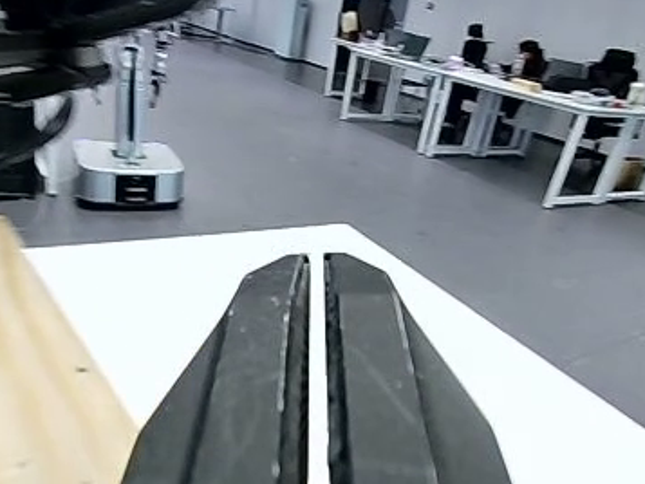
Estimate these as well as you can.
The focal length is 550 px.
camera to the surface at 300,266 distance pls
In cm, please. 8.9
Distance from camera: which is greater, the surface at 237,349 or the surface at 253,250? surface at 253,250
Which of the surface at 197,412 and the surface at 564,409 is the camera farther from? surface at 564,409
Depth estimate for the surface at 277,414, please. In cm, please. 6.2
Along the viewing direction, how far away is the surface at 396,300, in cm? 7.5
